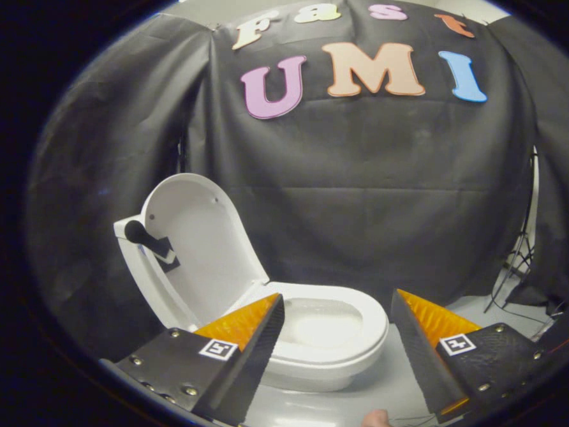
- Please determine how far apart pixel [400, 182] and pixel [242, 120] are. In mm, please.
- 720 mm
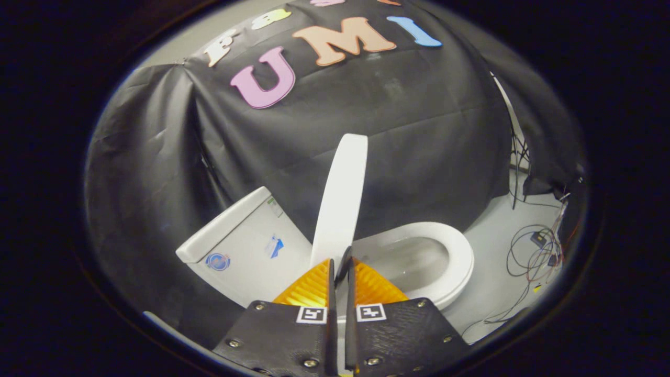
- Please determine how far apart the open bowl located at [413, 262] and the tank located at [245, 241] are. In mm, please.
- 460 mm
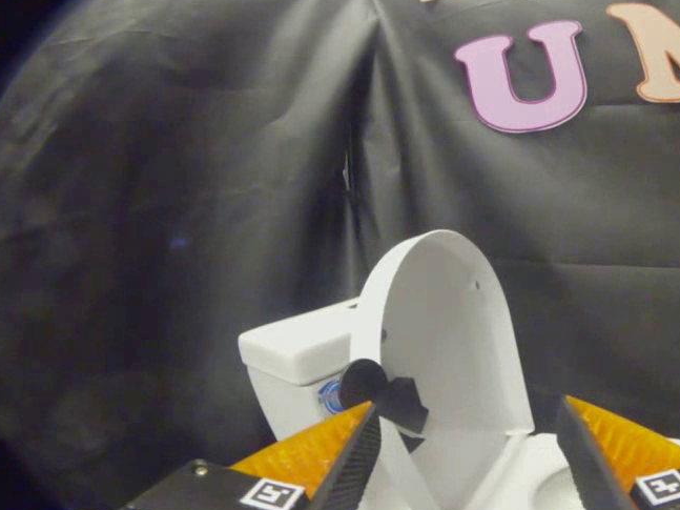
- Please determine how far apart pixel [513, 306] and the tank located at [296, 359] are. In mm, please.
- 588 mm
